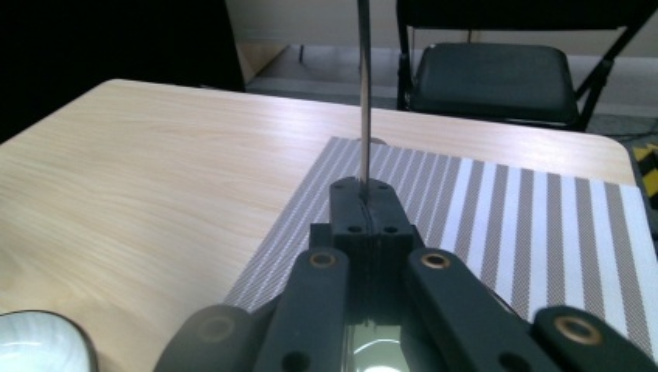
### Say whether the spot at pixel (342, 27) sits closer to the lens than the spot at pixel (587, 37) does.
No.

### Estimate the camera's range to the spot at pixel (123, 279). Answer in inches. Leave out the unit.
12.0

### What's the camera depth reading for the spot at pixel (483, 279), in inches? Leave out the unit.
10.1

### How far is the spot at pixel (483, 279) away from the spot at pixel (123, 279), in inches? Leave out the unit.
12.2

